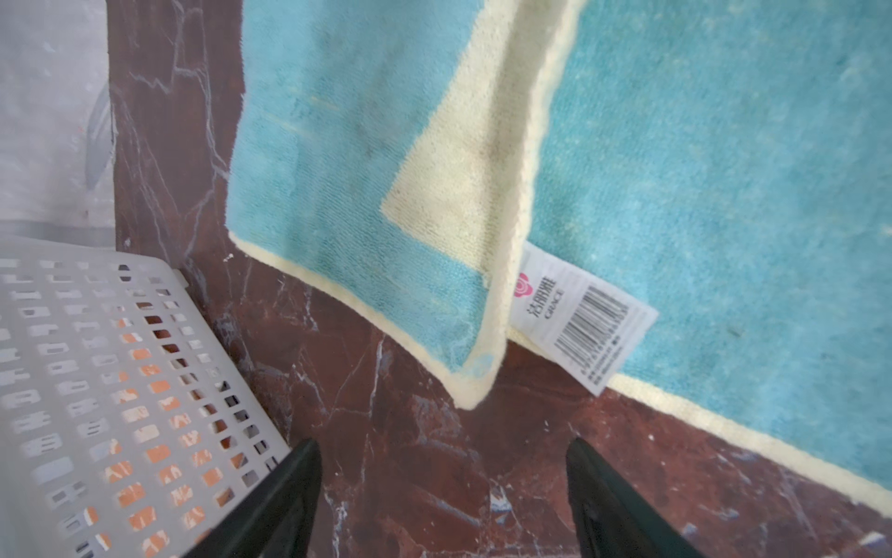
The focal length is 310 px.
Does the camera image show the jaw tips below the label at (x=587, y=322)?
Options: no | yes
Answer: yes
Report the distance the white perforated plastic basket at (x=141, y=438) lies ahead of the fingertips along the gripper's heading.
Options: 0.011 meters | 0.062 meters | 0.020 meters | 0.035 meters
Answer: 0.035 meters
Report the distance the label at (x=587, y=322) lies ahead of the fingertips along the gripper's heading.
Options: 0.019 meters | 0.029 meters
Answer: 0.029 meters
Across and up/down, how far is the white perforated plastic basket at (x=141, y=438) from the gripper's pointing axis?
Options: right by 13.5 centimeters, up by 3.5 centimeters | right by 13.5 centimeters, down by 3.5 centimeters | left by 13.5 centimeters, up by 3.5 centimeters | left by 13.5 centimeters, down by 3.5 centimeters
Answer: left by 13.5 centimeters, down by 3.5 centimeters
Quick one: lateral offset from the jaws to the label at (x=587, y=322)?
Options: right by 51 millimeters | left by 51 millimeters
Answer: right by 51 millimeters
